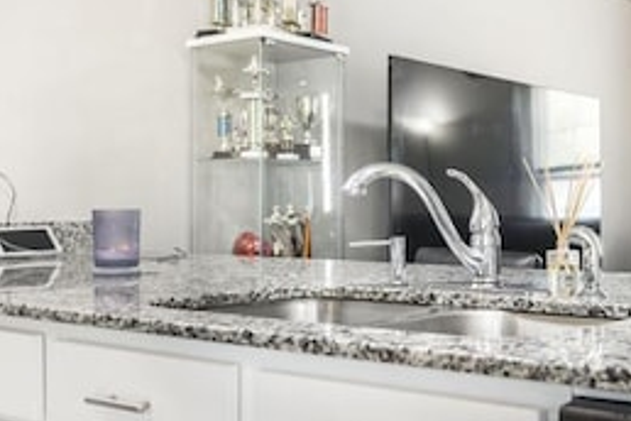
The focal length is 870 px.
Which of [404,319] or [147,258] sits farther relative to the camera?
[147,258]

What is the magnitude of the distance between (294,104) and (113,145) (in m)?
0.63

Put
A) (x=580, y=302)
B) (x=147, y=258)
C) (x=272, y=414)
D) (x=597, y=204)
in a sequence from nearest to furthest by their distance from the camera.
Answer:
(x=272, y=414) → (x=580, y=302) → (x=147, y=258) → (x=597, y=204)

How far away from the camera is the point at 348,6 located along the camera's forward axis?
12.3 feet

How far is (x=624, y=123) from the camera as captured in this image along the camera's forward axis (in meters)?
5.75

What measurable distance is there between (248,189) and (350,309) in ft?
4.27

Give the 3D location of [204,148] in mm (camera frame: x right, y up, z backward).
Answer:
(-378, 222, -3187)

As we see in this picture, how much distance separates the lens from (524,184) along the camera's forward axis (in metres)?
4.36

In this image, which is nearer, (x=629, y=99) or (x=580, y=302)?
(x=580, y=302)

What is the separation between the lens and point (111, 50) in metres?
2.95

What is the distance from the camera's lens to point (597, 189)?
5.21m

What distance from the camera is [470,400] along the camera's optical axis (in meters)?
0.96

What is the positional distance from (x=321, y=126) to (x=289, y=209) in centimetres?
33

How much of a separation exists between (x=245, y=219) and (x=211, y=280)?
1130mm

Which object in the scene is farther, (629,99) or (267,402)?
(629,99)

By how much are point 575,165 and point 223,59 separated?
2.39 m

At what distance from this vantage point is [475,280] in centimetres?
178

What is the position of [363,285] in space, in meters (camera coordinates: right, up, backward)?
(0.10, -0.16, -1.83)

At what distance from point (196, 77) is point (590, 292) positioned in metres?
1.96

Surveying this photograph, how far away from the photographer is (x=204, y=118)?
3186 millimetres

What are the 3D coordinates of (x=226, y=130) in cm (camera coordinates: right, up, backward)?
(-30, 28, -316)

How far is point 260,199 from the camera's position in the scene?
3074 millimetres

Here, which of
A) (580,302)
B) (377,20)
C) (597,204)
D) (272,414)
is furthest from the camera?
(597,204)
